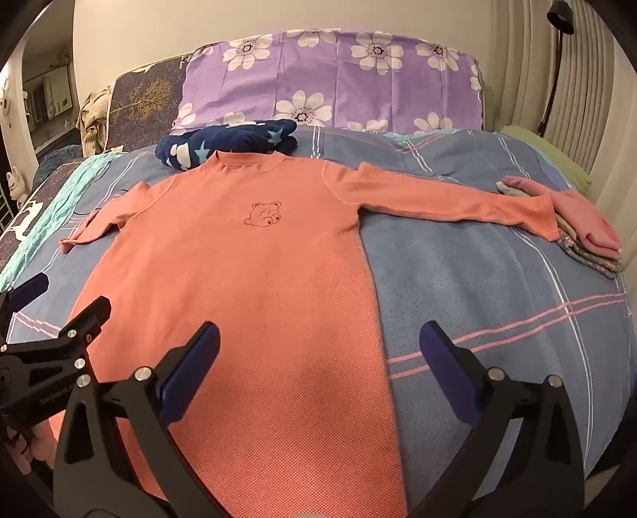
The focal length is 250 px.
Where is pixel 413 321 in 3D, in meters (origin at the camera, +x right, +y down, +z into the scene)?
(0.085, 0.062, 0.203)

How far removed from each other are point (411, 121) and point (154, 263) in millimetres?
1052

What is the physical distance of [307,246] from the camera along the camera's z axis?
0.28 m

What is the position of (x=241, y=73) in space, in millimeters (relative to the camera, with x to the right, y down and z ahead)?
(-342, -795, 832)

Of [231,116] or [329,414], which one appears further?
[231,116]

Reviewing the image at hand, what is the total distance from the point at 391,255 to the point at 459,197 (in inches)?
7.24

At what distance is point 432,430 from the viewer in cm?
13.5

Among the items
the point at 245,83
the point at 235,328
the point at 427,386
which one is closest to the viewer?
the point at 427,386

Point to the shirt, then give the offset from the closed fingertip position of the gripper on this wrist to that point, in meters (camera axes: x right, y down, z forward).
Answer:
[247, 279], offset (-0.075, -0.010, 0.115)

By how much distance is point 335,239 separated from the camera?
282 millimetres

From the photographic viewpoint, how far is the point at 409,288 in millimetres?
229

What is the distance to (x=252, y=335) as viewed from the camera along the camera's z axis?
0.649 ft

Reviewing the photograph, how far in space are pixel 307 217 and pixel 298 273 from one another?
9.5 cm

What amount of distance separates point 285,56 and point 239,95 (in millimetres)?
272

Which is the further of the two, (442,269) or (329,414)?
(442,269)

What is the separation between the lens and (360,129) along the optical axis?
0.88 m

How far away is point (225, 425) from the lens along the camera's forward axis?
5.43 inches

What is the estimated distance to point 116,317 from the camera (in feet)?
0.64
